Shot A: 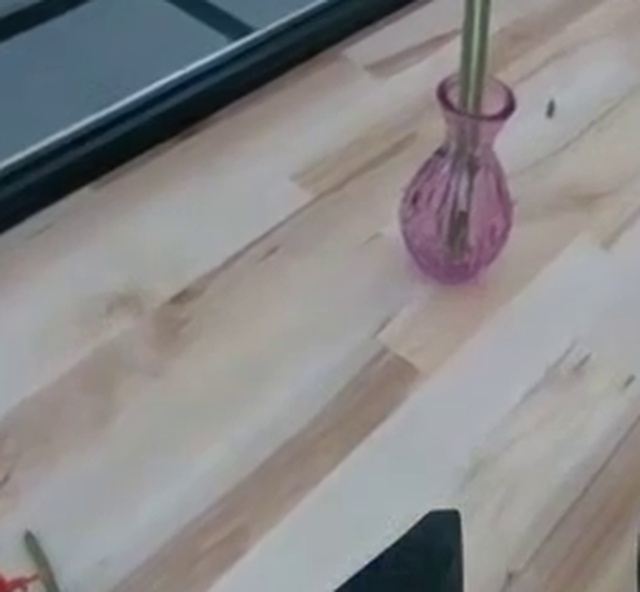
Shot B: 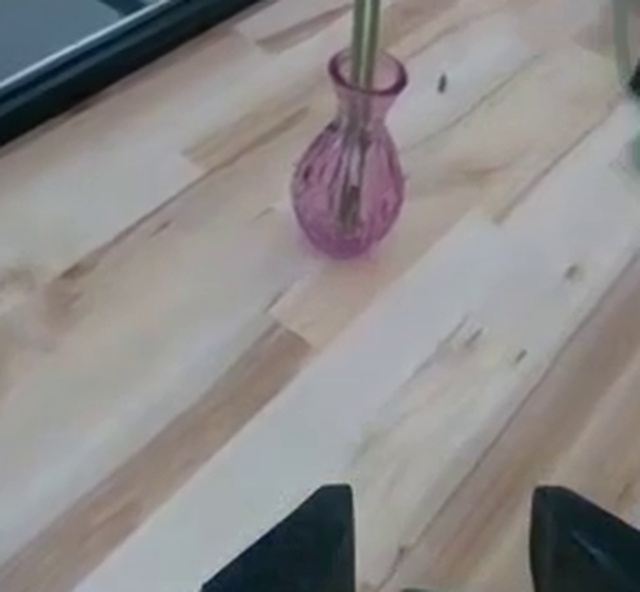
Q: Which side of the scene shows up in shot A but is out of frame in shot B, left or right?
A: left
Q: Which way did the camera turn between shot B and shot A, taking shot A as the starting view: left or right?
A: right
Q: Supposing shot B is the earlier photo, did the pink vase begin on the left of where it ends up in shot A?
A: yes
